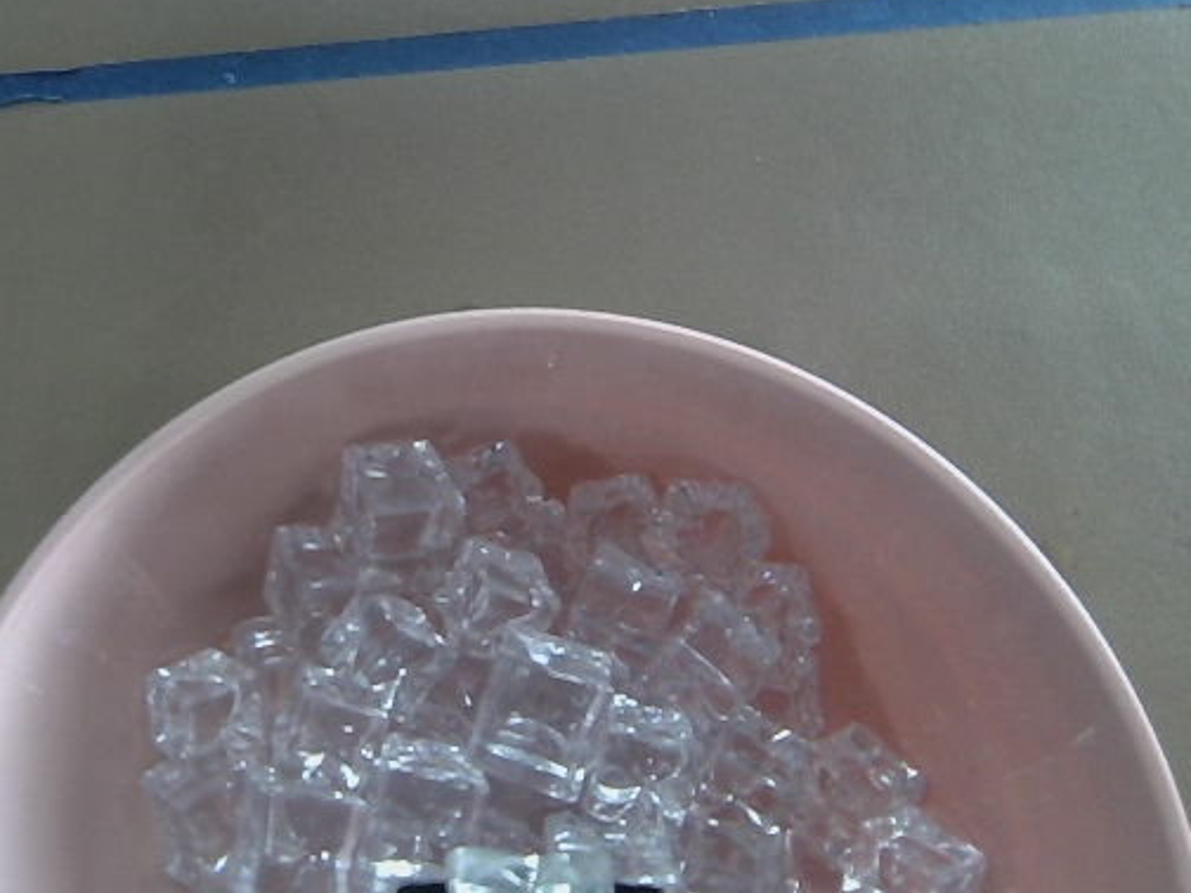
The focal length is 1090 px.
Q1. In the camera view, which way is the pink bowl at 962,648 from the ice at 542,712: left or right?
(a) right
(b) left
A1. a

Q2. Is the ice narrow enough to fit between fingers with a 0.5 inches opening?
(a) No
(b) Yes
A2. a

